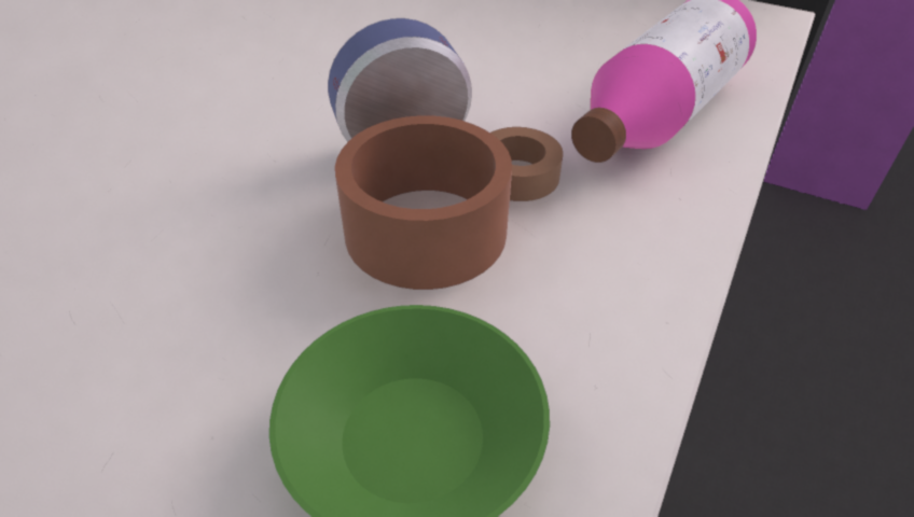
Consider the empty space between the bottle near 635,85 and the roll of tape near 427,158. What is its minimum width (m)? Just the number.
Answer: 0.056
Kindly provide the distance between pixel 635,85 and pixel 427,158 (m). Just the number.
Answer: 0.132
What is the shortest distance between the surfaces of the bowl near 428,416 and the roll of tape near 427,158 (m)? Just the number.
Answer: 0.036
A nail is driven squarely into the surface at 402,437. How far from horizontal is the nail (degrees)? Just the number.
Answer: 90
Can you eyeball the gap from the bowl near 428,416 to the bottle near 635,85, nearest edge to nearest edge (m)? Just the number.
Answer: 0.152
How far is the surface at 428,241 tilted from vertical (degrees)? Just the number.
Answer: 0
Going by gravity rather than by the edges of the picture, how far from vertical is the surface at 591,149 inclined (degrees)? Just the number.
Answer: 0
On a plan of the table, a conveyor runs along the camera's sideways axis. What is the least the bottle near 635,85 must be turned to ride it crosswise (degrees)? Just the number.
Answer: 38
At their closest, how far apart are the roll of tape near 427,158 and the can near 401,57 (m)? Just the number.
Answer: 0.018
